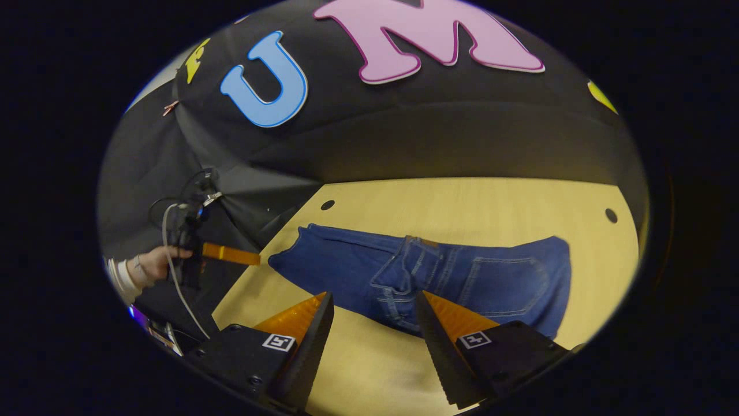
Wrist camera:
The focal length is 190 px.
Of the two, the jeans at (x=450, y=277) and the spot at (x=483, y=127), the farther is the spot at (x=483, y=127).
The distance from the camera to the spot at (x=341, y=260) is 386 mm.
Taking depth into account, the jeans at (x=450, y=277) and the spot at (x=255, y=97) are 652 mm apart.
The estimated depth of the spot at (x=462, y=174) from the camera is 425 mm.
